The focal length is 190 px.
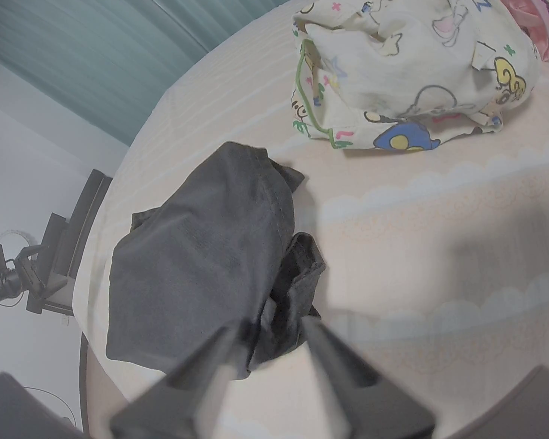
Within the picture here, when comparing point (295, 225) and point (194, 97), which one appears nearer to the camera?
point (295, 225)

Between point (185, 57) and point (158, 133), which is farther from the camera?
point (185, 57)

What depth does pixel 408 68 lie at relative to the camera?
72 millimetres

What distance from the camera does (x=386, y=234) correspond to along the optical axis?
107 millimetres

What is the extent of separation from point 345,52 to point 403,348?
0.170m

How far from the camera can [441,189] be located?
0.315 ft

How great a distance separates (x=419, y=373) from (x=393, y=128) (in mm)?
135

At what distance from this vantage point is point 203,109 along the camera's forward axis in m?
0.367

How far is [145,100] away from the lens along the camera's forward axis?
1.433 m

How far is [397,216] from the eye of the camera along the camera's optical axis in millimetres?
106

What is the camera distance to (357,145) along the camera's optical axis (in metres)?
0.116

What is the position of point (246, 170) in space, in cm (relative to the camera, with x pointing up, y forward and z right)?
(4.0, 15.4, -2.2)

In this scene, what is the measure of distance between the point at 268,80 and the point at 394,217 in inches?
10.86

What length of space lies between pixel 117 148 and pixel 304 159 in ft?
8.757

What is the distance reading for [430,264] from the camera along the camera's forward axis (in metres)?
0.087

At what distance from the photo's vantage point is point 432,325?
0.244 ft

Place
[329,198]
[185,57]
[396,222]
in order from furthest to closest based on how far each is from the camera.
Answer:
1. [185,57]
2. [329,198]
3. [396,222]

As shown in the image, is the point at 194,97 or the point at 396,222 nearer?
the point at 396,222

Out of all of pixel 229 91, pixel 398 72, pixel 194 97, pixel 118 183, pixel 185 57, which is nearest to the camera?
pixel 398 72

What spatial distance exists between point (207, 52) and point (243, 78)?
4.327 ft

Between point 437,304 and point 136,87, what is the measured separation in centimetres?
217.2

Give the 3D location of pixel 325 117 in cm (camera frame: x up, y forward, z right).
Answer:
(6.6, 11.5, 3.3)

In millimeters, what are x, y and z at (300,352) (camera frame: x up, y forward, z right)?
(-88, 113, 18)
